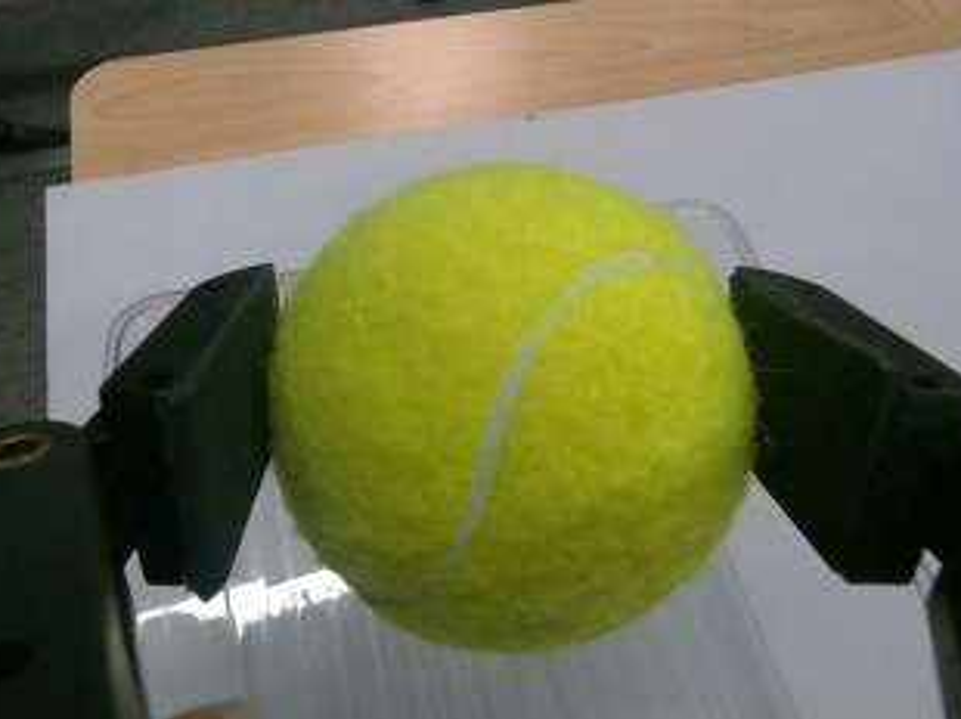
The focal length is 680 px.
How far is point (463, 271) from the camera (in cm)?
8.2
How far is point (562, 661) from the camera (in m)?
0.196
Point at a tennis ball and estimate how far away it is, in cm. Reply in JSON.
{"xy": [516, 395], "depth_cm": 7.7}
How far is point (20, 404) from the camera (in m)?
0.932
